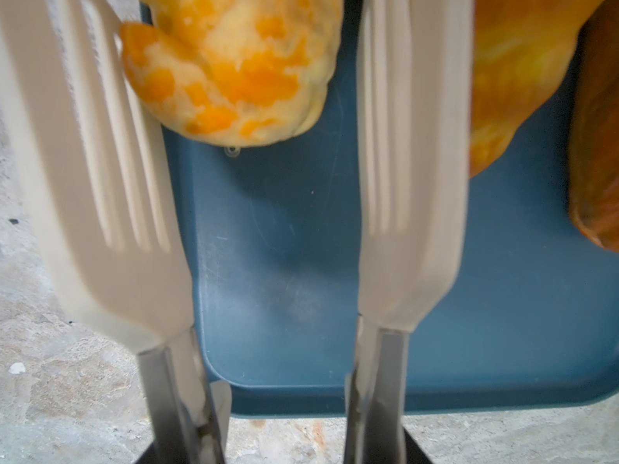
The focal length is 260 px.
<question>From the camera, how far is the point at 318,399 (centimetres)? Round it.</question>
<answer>15 cm</answer>
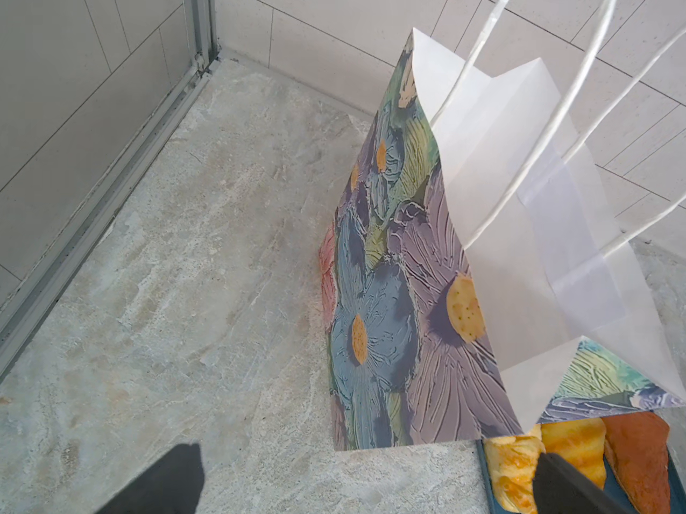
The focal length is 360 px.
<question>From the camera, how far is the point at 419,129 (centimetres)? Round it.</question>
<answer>18 cm</answer>
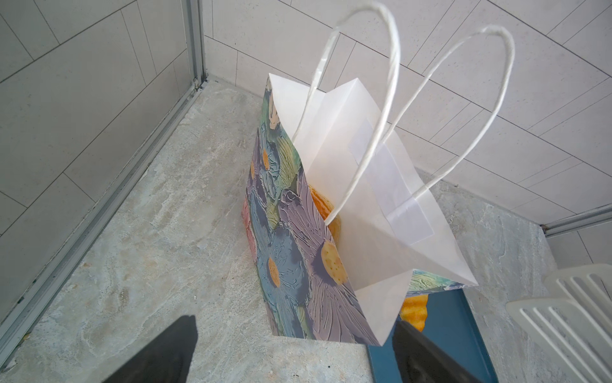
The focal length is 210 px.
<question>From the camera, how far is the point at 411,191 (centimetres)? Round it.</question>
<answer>20 cm</answer>
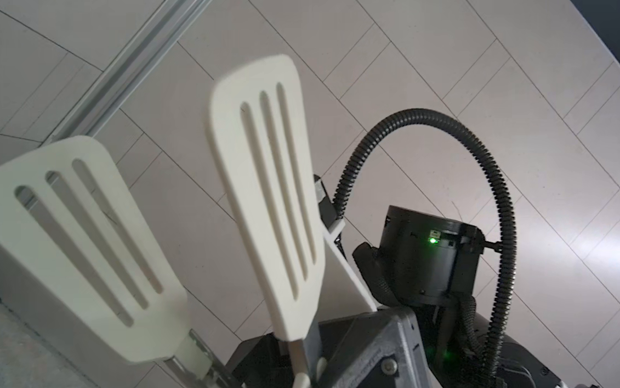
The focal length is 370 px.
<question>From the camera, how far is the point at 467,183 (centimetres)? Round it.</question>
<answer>63 cm</answer>
